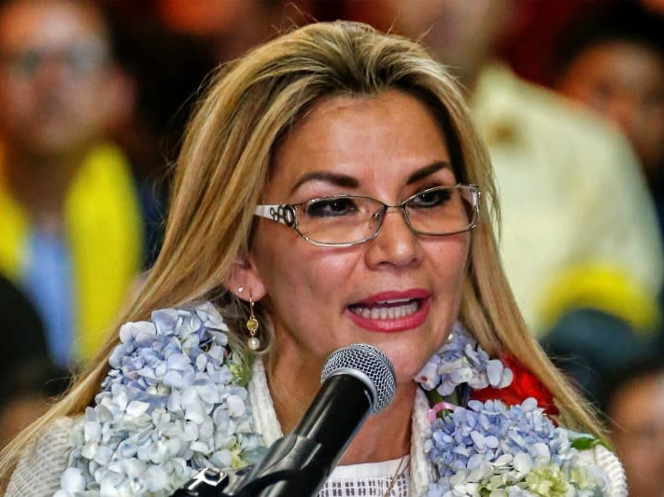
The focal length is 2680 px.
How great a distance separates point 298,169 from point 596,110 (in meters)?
4.82

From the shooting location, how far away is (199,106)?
237 inches

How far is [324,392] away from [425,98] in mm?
2068

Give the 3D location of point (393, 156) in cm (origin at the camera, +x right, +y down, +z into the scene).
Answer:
(12, -18, 530)

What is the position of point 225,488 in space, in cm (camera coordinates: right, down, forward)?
(-13, 30, 333)

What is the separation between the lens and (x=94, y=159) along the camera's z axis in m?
9.73

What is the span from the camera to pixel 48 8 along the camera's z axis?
9.53m

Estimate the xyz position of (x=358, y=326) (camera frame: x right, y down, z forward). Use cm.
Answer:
(5, 15, 517)

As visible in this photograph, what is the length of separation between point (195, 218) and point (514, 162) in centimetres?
413

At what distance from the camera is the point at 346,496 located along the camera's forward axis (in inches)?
217

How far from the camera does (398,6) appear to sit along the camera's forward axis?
9859 mm

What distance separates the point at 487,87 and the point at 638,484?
1.82 meters

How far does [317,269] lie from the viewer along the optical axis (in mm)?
5230

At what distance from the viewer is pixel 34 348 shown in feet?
29.6

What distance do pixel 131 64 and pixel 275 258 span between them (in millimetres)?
4427

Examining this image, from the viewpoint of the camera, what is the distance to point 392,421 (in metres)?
5.68

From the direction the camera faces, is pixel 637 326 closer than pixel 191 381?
No

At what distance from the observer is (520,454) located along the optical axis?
5.27 meters

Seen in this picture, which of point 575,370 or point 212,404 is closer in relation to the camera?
point 212,404

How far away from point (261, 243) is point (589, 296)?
4088 millimetres
